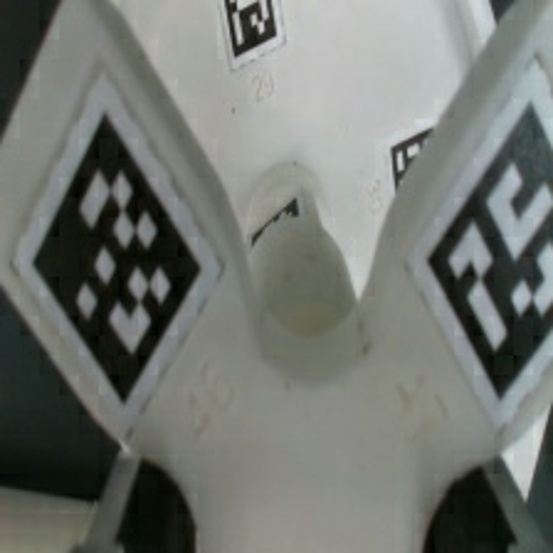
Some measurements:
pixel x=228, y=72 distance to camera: 17.6 centimeters
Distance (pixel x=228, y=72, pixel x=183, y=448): 12.5 centimeters
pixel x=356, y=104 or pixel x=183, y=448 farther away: Pixel x=356, y=104
